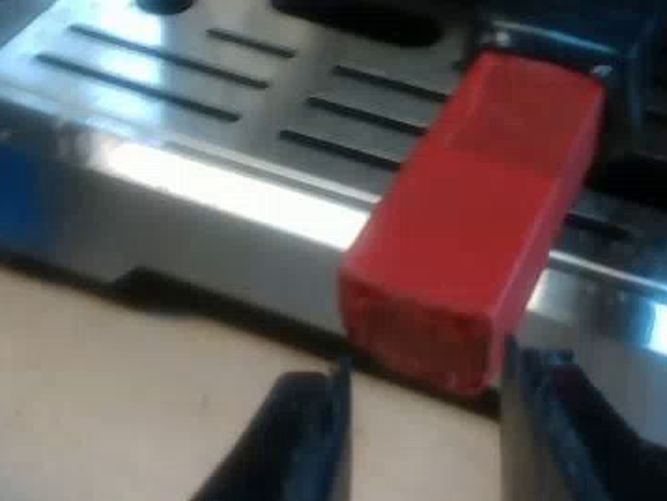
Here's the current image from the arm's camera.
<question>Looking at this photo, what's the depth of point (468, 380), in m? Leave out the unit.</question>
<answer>0.141</answer>
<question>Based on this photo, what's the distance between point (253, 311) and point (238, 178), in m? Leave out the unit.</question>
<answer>0.053</answer>
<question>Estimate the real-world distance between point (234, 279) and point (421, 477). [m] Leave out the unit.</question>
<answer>0.072</answer>
